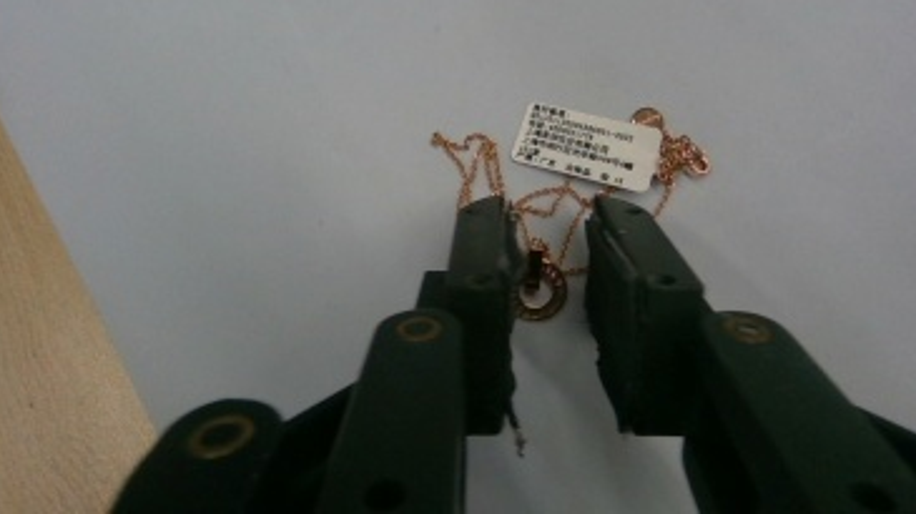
- In the real world, how long is the white paper tag at [591, 146]?
- 1.2 inches.
- How much distance separates the camera from the white paper tag at [591, 146]?
- 4.7 inches.
